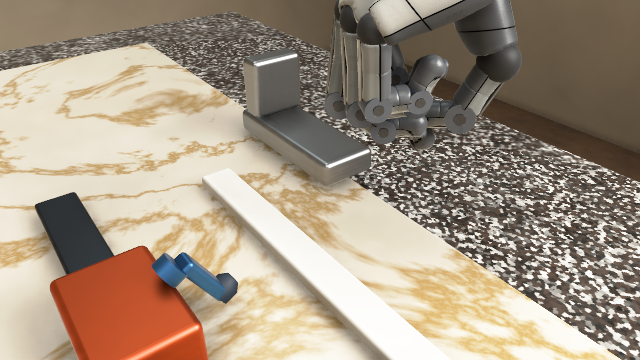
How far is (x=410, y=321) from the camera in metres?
0.343

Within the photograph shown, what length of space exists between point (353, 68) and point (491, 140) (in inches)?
17.83

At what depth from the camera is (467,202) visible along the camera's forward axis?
53.0 cm

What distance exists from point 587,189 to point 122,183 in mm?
487

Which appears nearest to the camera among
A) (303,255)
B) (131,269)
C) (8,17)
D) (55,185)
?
(131,269)

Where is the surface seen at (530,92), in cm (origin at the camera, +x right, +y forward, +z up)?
(105.0, 251.7, 43.6)

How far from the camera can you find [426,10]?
0.204 metres

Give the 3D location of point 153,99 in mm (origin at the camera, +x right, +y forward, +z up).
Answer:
(-218, 660, 105)

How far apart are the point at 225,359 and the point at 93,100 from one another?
0.467m

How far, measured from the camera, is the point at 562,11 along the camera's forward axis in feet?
7.407

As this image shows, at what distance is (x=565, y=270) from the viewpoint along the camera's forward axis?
44.3cm

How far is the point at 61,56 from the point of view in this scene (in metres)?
0.925

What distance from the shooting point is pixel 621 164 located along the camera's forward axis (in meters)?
2.115

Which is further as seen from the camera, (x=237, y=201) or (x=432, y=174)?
(x=432, y=174)

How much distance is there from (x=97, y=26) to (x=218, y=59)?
1.853 m

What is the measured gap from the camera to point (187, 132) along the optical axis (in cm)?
58.0

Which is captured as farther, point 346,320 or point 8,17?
point 8,17

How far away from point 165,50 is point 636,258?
0.824m

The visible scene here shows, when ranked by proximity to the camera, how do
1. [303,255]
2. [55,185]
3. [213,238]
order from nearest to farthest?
1. [303,255]
2. [213,238]
3. [55,185]

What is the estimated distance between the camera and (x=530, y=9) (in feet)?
7.793

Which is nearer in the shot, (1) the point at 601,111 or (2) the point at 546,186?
(2) the point at 546,186

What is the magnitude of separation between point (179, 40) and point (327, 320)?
0.810m

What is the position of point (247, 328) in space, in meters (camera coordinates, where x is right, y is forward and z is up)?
(-0.049, 0.338, -0.100)
